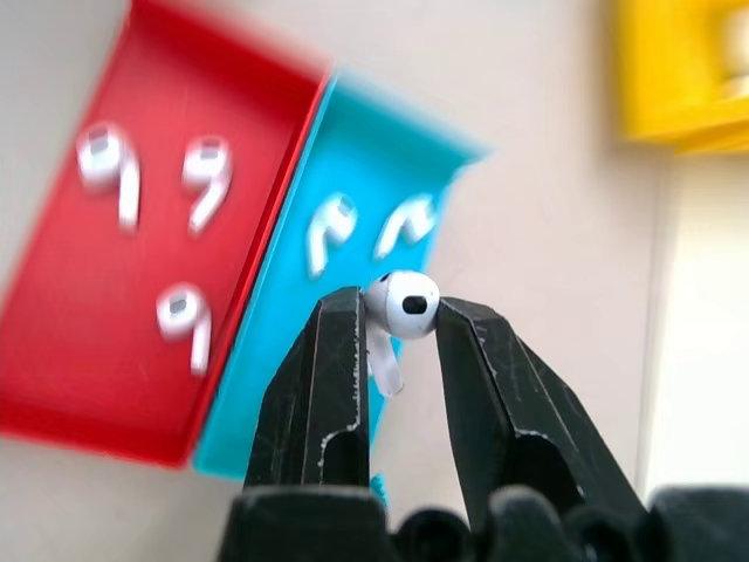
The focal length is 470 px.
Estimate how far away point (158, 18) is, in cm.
16.4
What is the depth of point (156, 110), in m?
0.18
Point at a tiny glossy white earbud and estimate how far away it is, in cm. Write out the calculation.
Pixel: (183, 313)
Opposite edges: (172, 287), (204, 373)
Size in the image = sqrt((204 - 172)^2 + (373 - 287)^2) = 92 px
Physical size ≈ 3.4 cm
Distance from the camera = focal length * physical size / size in the image = 470 * 3.4 / 92 = 17.4 cm
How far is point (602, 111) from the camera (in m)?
0.27
